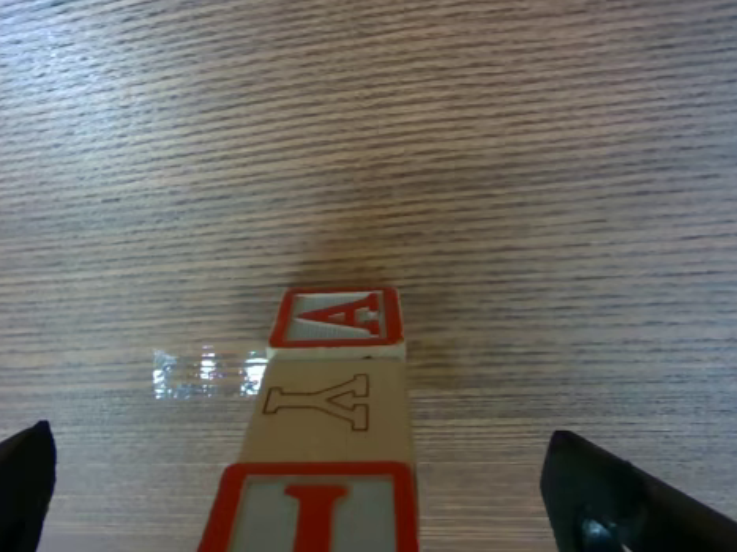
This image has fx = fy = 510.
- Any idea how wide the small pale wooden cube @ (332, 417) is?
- 28 mm
